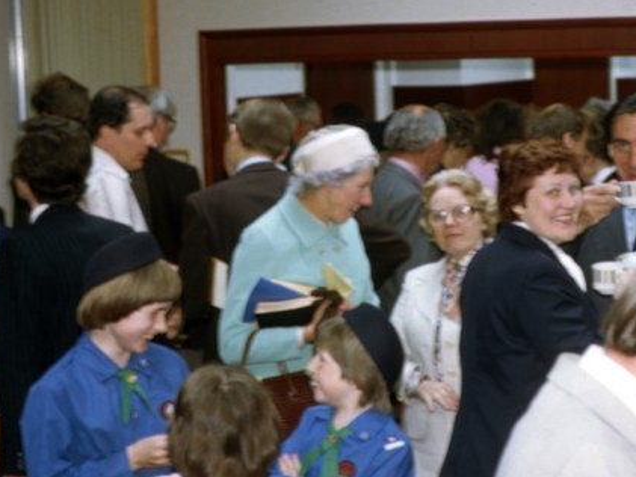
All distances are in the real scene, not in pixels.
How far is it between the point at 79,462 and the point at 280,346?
106 centimetres

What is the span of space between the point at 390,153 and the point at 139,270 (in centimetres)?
299

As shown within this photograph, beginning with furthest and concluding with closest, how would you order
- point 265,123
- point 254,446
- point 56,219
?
point 265,123 → point 56,219 → point 254,446

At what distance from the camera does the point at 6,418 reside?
202 inches

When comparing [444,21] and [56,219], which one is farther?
[444,21]

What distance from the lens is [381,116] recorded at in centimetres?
1240

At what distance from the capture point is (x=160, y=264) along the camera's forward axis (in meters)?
4.73

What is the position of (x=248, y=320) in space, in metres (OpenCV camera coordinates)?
(-0.22, 0.26, 5.58)

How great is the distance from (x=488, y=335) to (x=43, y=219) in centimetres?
141

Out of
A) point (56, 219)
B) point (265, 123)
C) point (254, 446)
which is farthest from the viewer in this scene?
point (265, 123)

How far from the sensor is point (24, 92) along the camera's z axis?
381 inches

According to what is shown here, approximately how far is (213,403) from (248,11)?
5.30m

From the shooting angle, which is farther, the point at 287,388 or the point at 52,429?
the point at 287,388

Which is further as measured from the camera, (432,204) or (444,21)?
(444,21)

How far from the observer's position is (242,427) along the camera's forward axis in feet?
14.0

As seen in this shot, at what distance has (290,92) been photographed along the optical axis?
38.3ft

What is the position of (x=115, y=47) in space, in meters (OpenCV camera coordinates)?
(-1.08, -1.02, 9.66)

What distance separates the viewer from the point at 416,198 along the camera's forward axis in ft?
23.9

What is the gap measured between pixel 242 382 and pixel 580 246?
2.10 meters

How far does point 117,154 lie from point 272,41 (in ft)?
8.13

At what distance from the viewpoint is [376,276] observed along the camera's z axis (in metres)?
6.63

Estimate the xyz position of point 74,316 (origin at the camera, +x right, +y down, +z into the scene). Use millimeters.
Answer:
(-706, 227, 5257)

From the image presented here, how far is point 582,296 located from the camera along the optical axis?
15.4 ft
